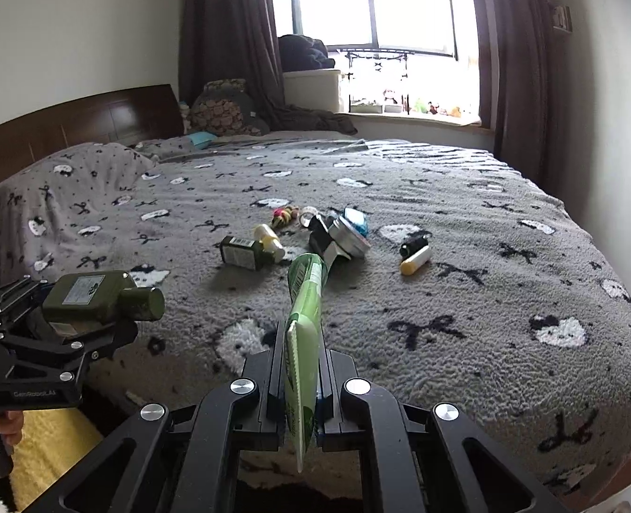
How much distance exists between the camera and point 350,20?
190.0 centimetres

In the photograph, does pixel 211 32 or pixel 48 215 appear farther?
pixel 211 32

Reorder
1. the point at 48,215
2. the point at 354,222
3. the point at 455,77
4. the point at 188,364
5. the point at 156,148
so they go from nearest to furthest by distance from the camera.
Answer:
the point at 188,364, the point at 354,222, the point at 48,215, the point at 156,148, the point at 455,77

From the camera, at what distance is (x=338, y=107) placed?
1758mm

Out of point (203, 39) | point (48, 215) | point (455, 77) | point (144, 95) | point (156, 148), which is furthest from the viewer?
point (455, 77)

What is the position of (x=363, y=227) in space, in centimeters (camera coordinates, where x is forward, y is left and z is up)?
(48.5, -8.1, 5.0)

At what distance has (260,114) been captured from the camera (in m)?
1.767

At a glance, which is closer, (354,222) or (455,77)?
(354,222)

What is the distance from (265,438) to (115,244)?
629mm

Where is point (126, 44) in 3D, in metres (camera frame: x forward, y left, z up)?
(1.132, 1.133, 1.329)

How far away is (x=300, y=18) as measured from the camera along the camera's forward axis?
6.425 ft

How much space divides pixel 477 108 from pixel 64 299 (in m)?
2.119

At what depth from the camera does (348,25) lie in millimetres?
1929

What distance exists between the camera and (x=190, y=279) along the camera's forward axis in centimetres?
40.1

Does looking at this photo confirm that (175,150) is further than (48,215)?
Yes

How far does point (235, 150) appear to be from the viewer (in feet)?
4.295

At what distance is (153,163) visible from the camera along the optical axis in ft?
3.647

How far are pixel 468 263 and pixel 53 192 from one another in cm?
115.7

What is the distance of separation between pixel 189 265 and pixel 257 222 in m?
0.184

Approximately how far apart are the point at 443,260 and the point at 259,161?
85.2 cm

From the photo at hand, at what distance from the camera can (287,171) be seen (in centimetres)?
89.4

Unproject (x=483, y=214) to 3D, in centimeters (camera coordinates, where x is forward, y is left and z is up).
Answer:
(55.8, -37.3, 9.3)

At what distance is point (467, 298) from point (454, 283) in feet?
0.110
